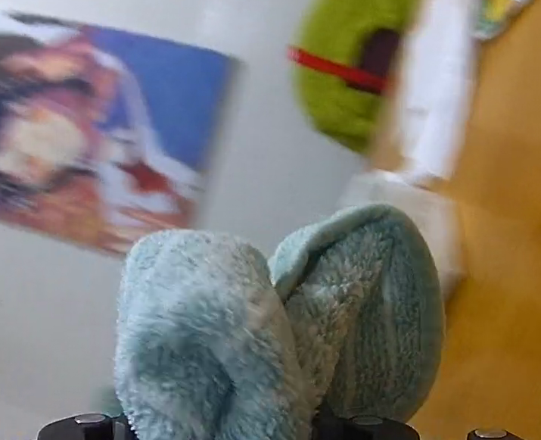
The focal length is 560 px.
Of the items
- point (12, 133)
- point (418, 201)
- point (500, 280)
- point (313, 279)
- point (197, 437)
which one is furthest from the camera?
point (12, 133)

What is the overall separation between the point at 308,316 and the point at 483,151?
334mm

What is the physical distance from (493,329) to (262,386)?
246 mm

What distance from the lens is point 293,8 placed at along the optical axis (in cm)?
193.2

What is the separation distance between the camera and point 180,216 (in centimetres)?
211.4

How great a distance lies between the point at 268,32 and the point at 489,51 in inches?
63.66

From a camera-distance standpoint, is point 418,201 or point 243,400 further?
point 418,201

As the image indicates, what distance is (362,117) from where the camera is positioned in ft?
5.856

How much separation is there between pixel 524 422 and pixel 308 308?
17.8 centimetres

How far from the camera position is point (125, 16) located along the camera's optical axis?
1961mm

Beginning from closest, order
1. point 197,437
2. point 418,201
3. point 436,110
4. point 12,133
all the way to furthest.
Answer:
point 197,437 < point 418,201 < point 436,110 < point 12,133

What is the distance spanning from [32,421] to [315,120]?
1840 mm

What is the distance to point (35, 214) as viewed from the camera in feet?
7.028

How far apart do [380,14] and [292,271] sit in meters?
1.729

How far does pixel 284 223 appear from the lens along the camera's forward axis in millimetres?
2106

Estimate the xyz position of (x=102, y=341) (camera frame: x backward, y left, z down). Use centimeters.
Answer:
(-225.0, 70.4, 50.1)

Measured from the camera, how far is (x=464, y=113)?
468 mm

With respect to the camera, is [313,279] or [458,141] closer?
[313,279]

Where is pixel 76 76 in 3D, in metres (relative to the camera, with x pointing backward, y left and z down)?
(-2.016, 0.731, -0.559)

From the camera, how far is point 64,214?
2136 millimetres

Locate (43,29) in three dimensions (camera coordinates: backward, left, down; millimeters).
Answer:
(-1982, 866, -759)

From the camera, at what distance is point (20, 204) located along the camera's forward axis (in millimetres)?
2135

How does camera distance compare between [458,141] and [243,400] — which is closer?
[243,400]
